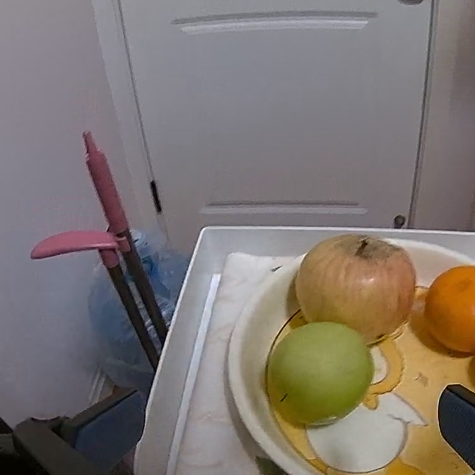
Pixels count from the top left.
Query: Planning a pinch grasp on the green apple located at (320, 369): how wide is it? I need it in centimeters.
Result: 5.5
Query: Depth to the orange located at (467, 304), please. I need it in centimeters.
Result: 27.1
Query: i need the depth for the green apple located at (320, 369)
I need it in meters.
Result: 0.233
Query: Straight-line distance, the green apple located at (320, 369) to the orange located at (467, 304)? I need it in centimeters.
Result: 10.4
